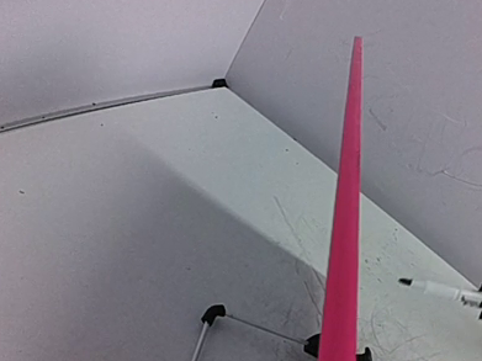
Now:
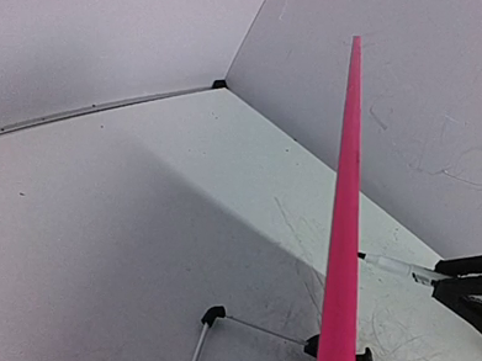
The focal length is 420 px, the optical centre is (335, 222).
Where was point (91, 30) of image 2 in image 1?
[92, 28]
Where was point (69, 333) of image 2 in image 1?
[69, 331]
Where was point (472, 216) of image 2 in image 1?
[471, 216]
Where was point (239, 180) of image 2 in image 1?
[239, 179]
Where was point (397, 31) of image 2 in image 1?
[397, 31]
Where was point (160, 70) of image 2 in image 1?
[160, 69]
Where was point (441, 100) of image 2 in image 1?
[441, 100]
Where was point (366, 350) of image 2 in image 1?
[366, 350]
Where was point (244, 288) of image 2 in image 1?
[244, 288]
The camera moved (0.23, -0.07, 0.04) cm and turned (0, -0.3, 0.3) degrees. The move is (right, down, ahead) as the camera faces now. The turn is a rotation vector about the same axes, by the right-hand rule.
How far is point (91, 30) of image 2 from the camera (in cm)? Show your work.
In image 1: (92, 28)
Lens distortion: too large to triangulate
Estimated depth ≈ 43.5 cm
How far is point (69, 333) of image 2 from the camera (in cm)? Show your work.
In image 1: (69, 331)
Lens distortion: too large to triangulate
Estimated depth ≈ 28.3 cm
